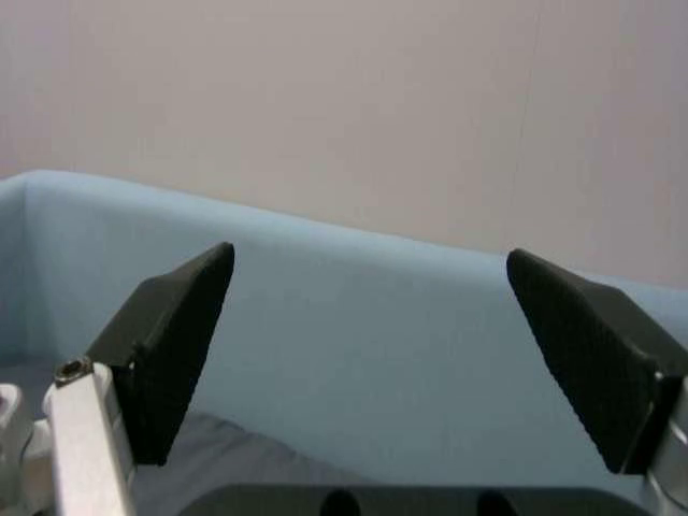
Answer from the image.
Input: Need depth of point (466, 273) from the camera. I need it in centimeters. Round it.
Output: Point (466, 273) sits 68 centimeters from the camera.
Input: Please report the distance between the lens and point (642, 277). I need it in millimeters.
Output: In this image, the depth of point (642, 277) is roughly 687 millimeters.
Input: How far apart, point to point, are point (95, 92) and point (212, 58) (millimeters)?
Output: The distance from point (95, 92) to point (212, 58) is 364 millimeters.
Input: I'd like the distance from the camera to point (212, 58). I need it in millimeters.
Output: Point (212, 58) sits 831 millimeters from the camera.
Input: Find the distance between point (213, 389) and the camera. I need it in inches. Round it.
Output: Point (213, 389) appears at a camera distance of 33 inches.
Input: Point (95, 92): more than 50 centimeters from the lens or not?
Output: yes
